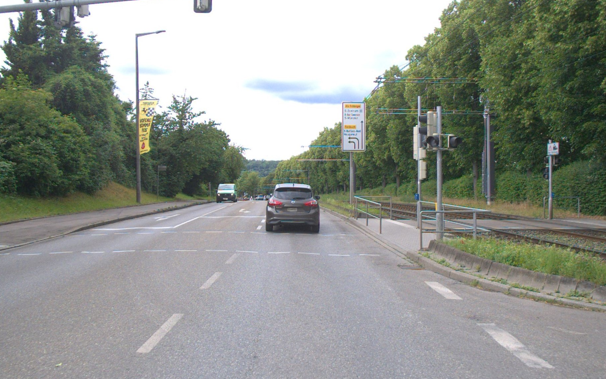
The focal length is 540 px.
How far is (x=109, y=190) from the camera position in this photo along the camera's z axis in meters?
35.7

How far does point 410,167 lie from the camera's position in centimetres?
5572

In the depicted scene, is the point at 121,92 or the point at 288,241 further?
the point at 121,92

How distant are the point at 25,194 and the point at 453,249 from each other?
20.0 m

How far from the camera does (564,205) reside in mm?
26161

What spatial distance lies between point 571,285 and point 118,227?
15883 millimetres

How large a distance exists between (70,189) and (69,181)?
2215mm

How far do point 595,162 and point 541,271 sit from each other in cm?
1886

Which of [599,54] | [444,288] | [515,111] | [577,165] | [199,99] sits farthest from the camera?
[199,99]

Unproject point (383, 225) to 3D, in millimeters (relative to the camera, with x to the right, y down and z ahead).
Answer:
(2901, 1239, 19376)

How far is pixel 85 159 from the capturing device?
2738 cm

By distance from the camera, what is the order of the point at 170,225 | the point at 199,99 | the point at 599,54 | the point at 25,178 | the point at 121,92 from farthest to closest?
the point at 199,99 → the point at 121,92 → the point at 25,178 → the point at 599,54 → the point at 170,225

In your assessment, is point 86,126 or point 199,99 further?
point 199,99

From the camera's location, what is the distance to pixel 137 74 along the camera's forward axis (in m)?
36.1

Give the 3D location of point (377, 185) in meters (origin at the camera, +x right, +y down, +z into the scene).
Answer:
(10.98, -0.51, 79.04)

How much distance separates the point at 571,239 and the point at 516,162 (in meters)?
16.0

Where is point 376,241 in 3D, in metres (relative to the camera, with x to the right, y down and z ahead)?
(2.09, 1.41, 15.25)

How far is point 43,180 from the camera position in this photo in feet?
77.1

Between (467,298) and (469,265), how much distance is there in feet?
7.79

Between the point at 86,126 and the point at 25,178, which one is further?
the point at 86,126

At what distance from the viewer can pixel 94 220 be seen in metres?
21.0

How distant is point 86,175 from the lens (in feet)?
87.0

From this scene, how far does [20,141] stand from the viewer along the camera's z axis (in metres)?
23.2
